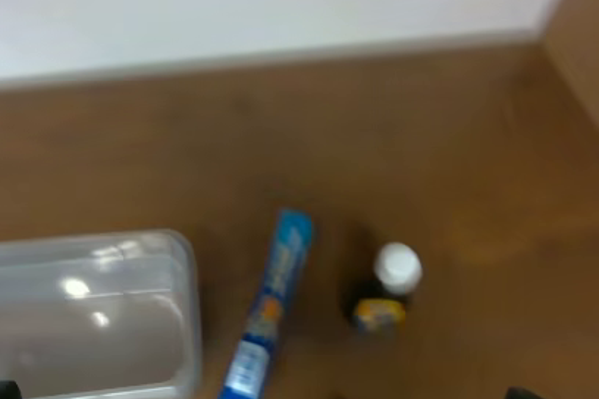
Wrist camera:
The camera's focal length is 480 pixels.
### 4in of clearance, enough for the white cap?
yes

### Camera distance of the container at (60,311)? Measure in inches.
18.3in

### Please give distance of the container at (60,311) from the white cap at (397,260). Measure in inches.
12.6in

